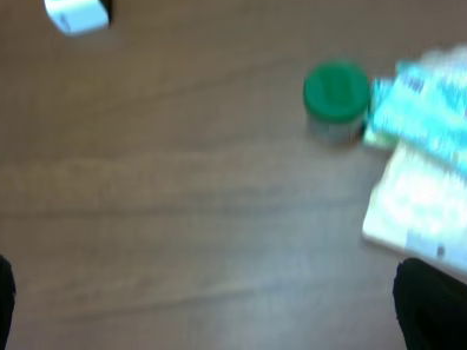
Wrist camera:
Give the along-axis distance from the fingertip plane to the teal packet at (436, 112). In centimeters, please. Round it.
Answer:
Estimated 28 centimeters.
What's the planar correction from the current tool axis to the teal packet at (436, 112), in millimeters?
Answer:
It's 216 millimeters right and 61 millimeters down.
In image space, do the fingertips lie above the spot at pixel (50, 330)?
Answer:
Yes.
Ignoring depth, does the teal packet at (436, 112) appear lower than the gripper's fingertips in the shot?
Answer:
No.
